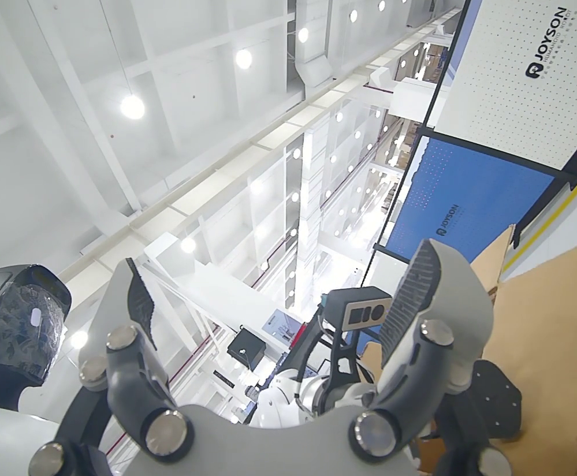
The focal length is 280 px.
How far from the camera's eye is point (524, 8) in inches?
59.45

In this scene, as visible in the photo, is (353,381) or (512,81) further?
(512,81)

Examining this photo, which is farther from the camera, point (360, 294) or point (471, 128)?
point (471, 128)

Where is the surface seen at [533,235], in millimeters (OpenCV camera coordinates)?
(1969, -8, 2196)

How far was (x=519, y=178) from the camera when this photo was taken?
2.087 m

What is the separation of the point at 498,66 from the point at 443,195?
1060 millimetres

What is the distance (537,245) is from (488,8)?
5.546 ft

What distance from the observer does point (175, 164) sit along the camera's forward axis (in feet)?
17.640

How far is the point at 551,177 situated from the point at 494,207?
444mm

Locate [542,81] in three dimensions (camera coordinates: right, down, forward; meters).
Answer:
(1.647, -1.011, 1.689)

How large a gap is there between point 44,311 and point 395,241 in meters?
3.038

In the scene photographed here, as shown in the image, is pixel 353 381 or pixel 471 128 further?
pixel 471 128

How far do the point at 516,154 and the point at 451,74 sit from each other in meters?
0.771

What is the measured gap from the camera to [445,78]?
2.015 m

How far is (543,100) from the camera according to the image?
5.736 feet

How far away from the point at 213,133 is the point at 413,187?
4.522 m

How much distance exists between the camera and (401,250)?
309.2 cm

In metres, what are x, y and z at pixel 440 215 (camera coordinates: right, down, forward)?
(1.422, -0.189, 2.610)

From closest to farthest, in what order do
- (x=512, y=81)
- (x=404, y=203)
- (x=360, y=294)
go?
(x=360, y=294), (x=512, y=81), (x=404, y=203)

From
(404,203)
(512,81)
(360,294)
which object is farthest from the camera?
(404,203)

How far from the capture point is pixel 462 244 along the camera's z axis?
2.653 metres

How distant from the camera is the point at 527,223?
7.411 ft

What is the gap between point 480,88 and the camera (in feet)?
6.302
